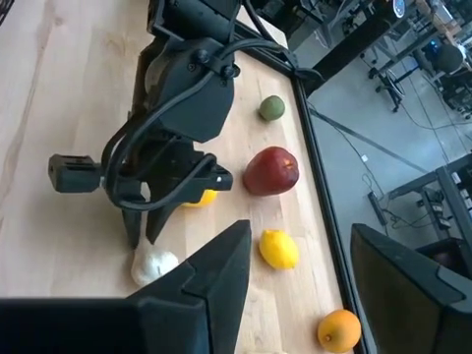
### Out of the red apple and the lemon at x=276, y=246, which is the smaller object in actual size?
lemon

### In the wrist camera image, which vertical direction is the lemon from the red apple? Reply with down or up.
down

